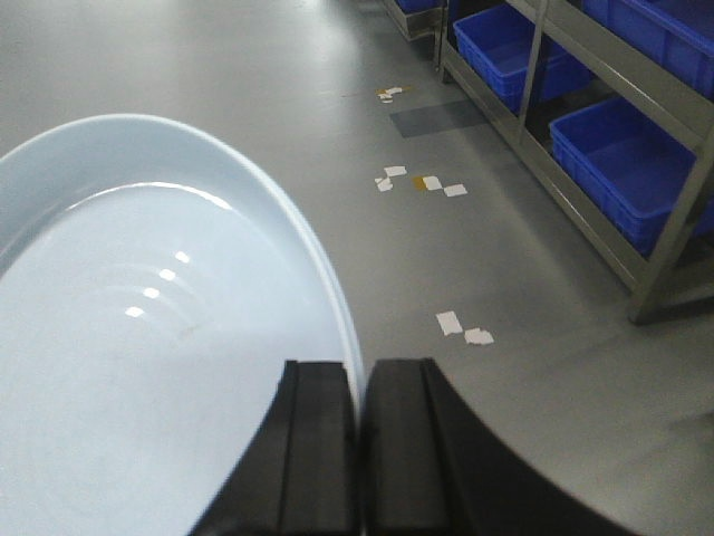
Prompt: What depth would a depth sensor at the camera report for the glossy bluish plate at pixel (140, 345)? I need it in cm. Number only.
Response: 18.2

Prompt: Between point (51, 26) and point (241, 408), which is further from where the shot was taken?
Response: point (51, 26)

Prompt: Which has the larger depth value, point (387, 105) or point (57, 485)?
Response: point (387, 105)

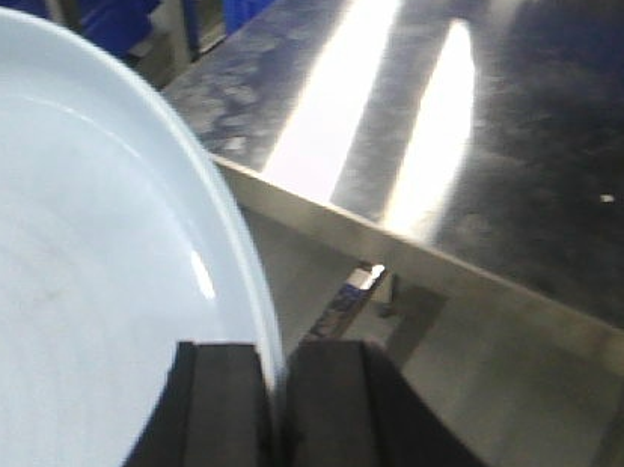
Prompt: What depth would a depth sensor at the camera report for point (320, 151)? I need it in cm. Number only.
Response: 57.4

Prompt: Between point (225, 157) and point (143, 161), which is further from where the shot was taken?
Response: point (225, 157)

